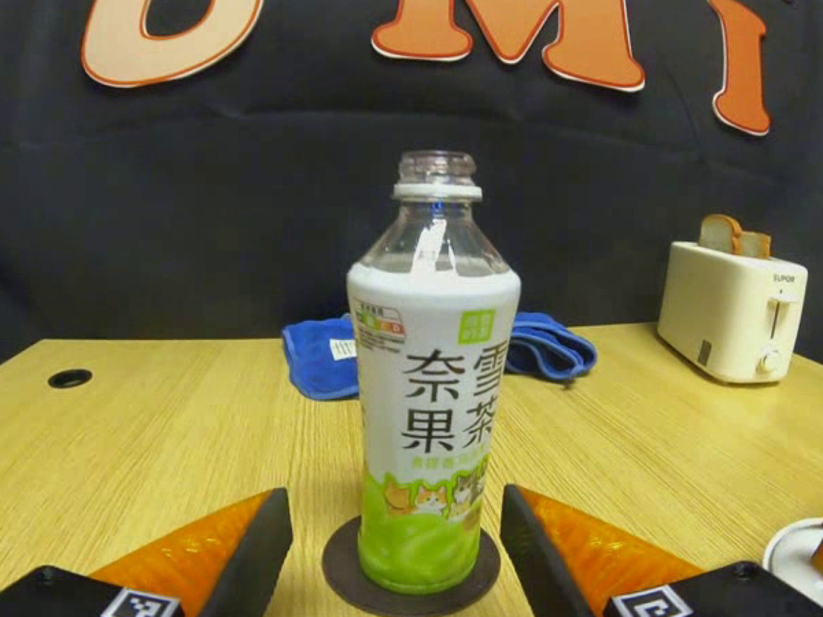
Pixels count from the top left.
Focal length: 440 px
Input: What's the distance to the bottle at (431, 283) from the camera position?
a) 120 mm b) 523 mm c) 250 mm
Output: a)
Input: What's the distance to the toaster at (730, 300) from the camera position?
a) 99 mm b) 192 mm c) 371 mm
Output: c)
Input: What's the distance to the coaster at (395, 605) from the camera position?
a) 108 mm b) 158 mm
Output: b)
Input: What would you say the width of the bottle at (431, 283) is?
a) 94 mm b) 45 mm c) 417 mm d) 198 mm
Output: b)
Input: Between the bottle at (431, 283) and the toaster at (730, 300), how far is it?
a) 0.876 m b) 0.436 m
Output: b)
